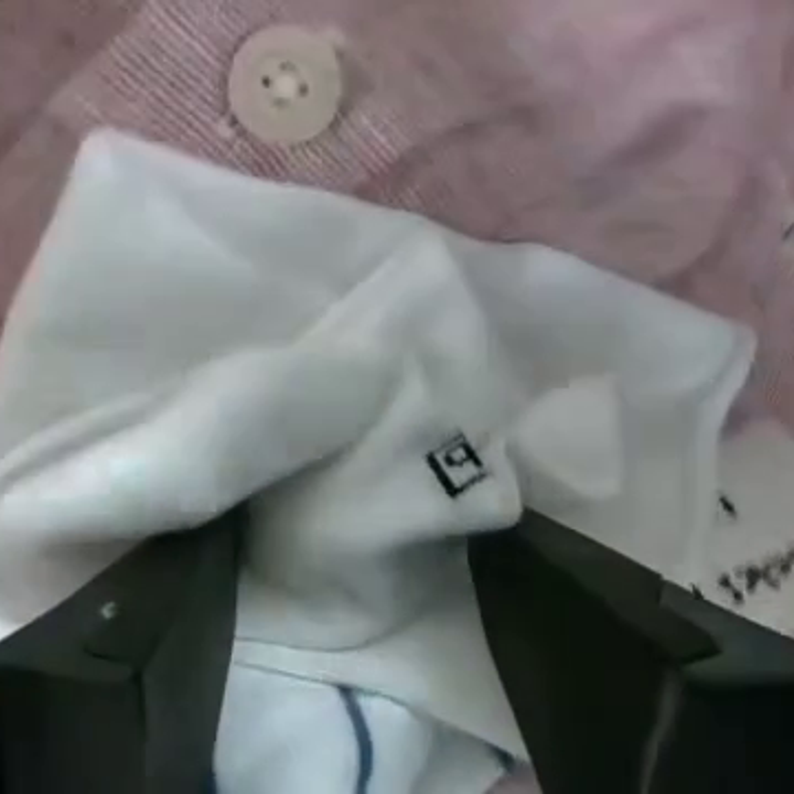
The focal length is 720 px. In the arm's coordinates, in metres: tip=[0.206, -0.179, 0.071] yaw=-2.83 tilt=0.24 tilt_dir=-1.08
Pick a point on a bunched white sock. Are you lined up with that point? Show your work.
Bunched white sock: pixel (331, 420)
Where the gripper would land: (371, 520)
Offset right in the picture ≈ -0.006 m
Offset up in the picture ≈ 0.018 m
Picture right, in the arm's axes = (cos(yaw), sin(yaw)) = (cos(-2.83), sin(-2.83)) = (-0.952, -0.307)
Picture up, in the arm's axes = (-sin(yaw), cos(yaw)) = (0.307, -0.952)
Move = offset right × picture right + offset up × picture up = -0.006 × (-0.952, -0.307) + 0.018 × (0.307, -0.952) = (0.011, -0.015) m
Goal = tip + move = (0.206, -0.179) + (0.011, -0.015) = (0.217, -0.194) m
Distance to move = √(0.011² + (-0.015)²) = 0.019 m
Lined up (within 0.02 m)? 0.019 < 0.02, so yes
